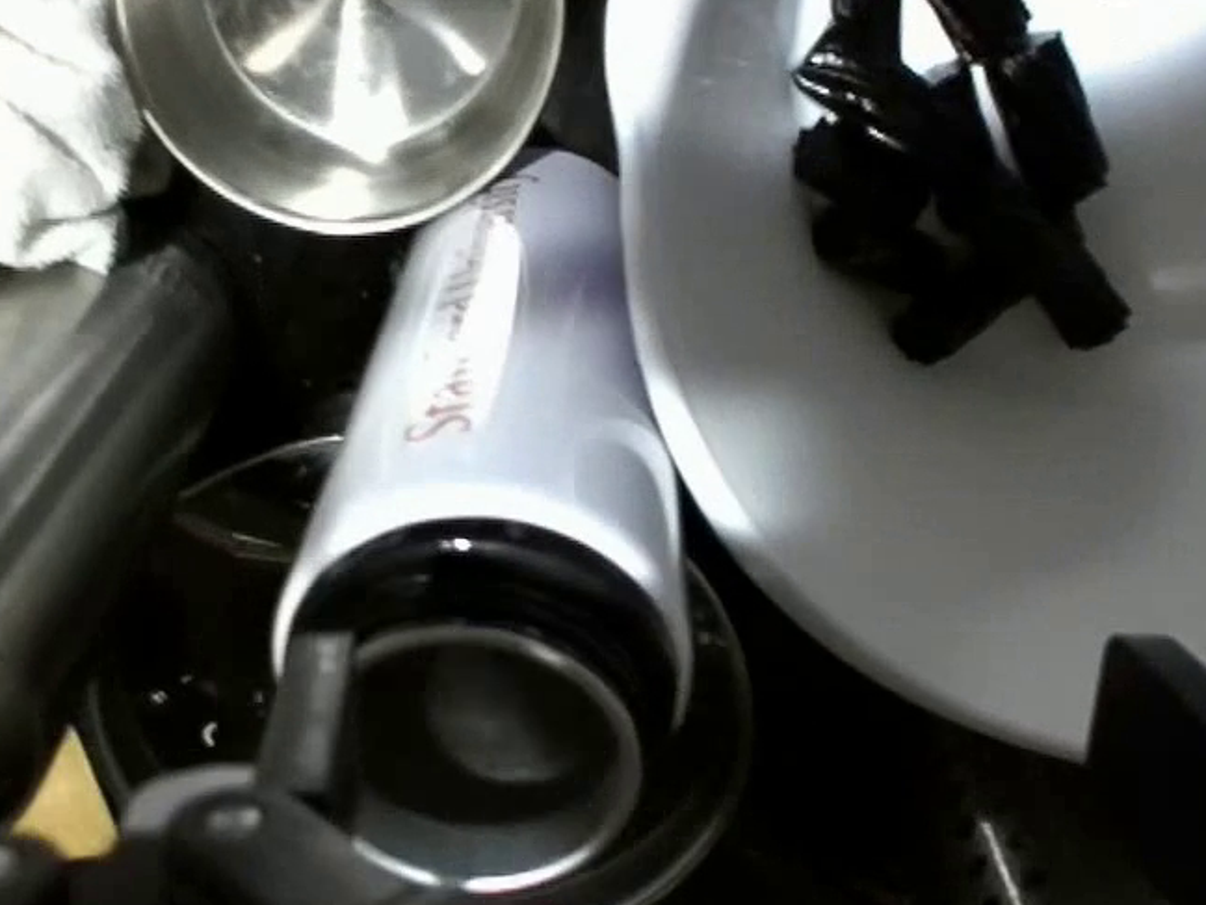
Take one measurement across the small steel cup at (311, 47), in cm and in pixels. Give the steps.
Actual size ≈ 10.6 cm
Edges: (121, 47), (558, 47)
Apparent size = 558 - 121 = 437 px
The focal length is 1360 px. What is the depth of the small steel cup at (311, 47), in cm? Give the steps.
Distance = focal length * actual size / apparent size = 1360 * 10.6 / 437 = 33.0 cm
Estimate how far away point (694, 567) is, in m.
0.431
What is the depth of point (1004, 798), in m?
0.401
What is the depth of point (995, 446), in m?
0.351
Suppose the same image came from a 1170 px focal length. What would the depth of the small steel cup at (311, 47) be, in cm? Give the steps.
Distance = focal length * actual size / apparent size = 1170 * 10.6 / 437 = 28.4 cm
